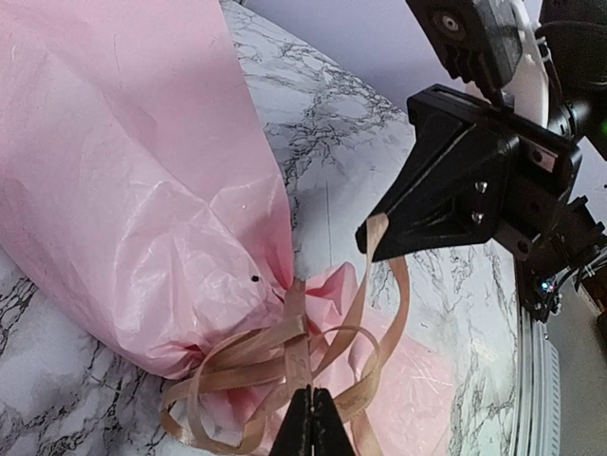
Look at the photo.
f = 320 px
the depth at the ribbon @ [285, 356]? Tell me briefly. About 122mm.
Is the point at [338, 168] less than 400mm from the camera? yes
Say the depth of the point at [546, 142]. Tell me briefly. Estimated at 116mm.
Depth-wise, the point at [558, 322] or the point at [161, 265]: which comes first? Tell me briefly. the point at [161, 265]
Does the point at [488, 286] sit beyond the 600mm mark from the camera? no
